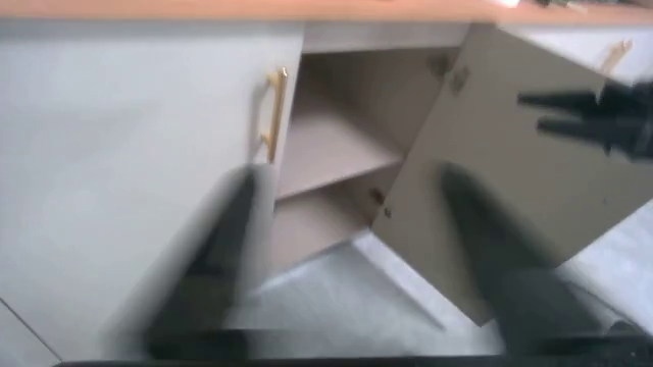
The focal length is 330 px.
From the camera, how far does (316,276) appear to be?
100.0 cm

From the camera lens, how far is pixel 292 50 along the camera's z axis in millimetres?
409

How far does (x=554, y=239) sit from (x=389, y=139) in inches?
16.55

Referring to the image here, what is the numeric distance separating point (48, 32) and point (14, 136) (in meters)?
0.106

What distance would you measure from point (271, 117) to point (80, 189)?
248 millimetres

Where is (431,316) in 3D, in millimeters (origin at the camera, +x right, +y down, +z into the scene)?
(316, 390, 999)

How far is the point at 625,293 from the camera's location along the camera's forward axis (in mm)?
1174

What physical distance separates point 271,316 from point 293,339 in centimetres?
8.3

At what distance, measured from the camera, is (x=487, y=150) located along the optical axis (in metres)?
0.660

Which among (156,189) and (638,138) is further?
(156,189)

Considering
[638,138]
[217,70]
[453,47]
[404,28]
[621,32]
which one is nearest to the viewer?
[638,138]

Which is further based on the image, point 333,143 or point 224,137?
point 333,143

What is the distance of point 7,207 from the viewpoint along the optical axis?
0.343 m

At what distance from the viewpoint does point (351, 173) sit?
739 millimetres

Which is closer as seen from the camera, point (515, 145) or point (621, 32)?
point (515, 145)

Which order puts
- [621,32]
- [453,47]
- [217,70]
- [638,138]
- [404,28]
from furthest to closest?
[621,32]
[453,47]
[404,28]
[217,70]
[638,138]

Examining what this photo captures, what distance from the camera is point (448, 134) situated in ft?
2.333

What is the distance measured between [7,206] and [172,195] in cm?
16.9

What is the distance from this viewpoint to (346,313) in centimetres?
94.6

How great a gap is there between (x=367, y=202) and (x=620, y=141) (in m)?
0.720

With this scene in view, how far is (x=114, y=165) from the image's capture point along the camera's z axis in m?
0.381

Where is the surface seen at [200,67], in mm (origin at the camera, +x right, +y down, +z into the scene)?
(-135, -129, 356)

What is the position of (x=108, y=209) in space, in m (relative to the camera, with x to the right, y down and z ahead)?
(-0.276, 0.028, 0.417)
